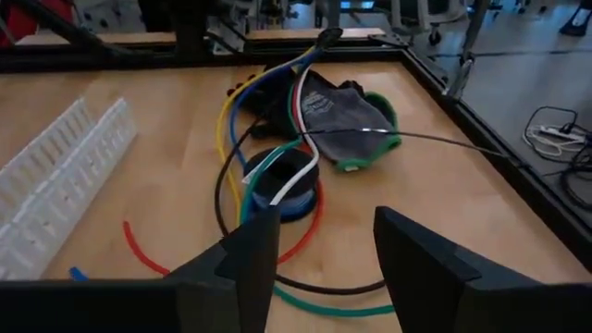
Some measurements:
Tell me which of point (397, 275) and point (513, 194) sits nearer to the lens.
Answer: point (397, 275)
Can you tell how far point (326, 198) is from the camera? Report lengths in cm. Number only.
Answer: 29.7
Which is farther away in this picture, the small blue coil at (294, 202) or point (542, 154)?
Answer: point (542, 154)
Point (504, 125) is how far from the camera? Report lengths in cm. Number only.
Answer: 185.0
